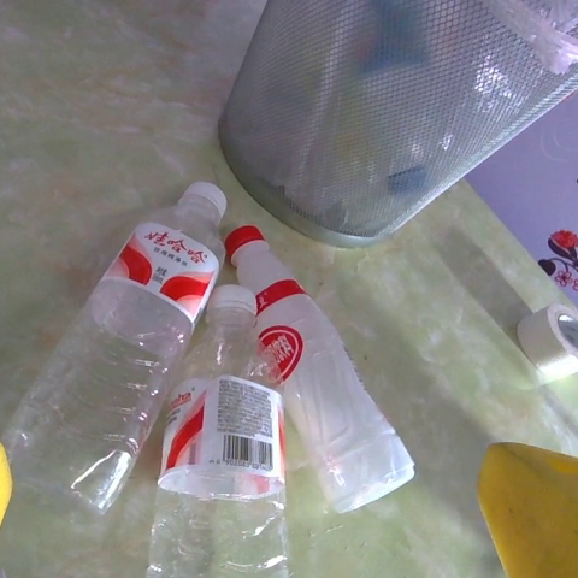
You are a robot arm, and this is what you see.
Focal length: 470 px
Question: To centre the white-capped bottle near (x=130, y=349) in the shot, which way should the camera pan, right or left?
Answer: left

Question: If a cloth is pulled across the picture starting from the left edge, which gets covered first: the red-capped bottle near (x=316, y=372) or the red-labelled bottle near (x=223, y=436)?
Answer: the red-labelled bottle

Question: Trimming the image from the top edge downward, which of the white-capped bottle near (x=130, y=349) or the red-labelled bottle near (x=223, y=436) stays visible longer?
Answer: the red-labelled bottle

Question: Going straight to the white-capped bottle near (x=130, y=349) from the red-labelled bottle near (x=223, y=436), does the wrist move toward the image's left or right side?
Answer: left

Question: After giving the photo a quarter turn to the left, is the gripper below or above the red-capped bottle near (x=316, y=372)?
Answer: below

